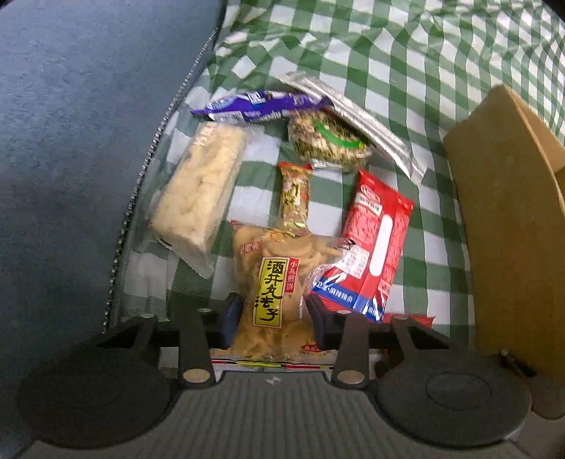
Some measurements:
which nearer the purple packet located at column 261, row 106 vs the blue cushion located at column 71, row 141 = The blue cushion.
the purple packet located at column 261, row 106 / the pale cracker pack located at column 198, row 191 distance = 9 cm.
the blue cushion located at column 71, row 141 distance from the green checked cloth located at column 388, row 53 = 39 cm.
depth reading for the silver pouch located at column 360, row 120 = 21 cm.
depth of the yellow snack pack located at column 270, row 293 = 13 cm.
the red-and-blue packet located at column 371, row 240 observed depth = 20 cm.
